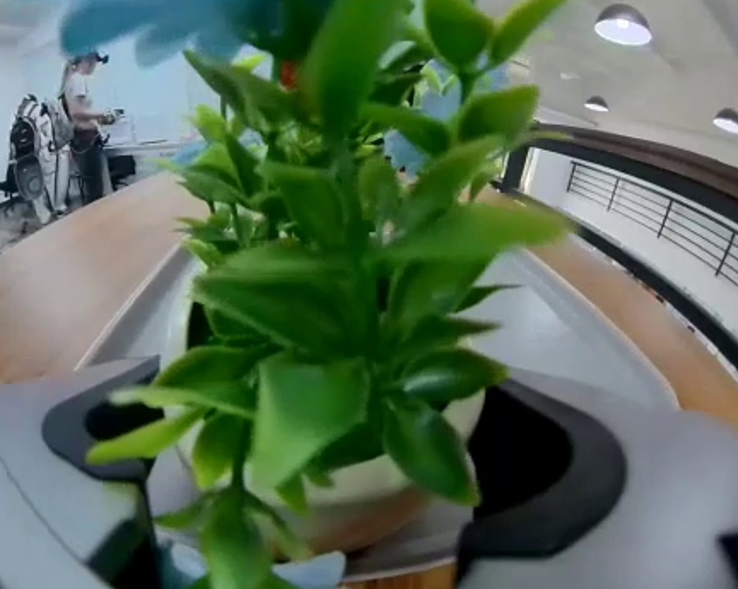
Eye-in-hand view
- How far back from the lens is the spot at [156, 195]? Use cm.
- It's about 39.7 cm away.
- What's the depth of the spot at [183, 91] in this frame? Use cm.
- Roughly 170.4 cm.
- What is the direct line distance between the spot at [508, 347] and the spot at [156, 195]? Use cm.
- About 63.5 cm, straight-line.
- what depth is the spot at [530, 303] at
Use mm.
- I'd say 245 mm.
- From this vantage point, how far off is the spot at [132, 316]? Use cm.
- 15.5 cm or so.
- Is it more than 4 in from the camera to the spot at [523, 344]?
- Yes
